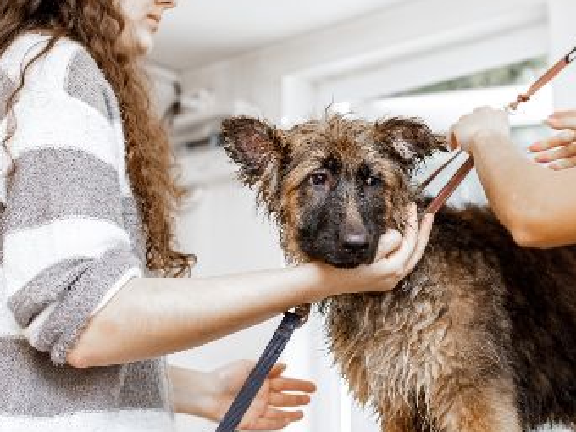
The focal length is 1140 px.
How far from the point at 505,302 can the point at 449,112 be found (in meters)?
2.87

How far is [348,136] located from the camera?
2071mm

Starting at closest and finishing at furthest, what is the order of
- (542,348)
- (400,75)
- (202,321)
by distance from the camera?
(202,321), (542,348), (400,75)

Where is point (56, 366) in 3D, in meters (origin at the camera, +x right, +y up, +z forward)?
(-0.32, -0.21, 1.57)

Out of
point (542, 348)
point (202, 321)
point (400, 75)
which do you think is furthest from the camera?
point (400, 75)

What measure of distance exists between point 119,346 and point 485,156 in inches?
23.5

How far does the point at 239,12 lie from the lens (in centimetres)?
494

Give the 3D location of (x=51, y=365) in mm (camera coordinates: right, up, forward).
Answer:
(-322, -204, 1573)

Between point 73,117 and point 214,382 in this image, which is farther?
point 214,382

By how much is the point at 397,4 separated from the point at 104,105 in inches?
134

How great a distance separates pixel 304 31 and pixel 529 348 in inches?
129

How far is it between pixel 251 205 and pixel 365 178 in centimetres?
316

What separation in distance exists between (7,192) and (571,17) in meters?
3.16

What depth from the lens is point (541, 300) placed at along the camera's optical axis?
2.15m

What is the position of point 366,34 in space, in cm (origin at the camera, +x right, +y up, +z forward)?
(35, 79, 498)

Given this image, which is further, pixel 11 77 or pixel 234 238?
pixel 234 238

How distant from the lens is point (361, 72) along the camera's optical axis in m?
5.14

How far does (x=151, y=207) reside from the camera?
1.81 meters

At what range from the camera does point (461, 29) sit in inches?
184

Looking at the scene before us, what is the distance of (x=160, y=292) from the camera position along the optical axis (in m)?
1.48

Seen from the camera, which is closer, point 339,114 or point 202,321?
point 202,321

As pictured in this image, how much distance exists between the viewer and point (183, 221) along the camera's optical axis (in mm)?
5444

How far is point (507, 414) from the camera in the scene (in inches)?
73.0
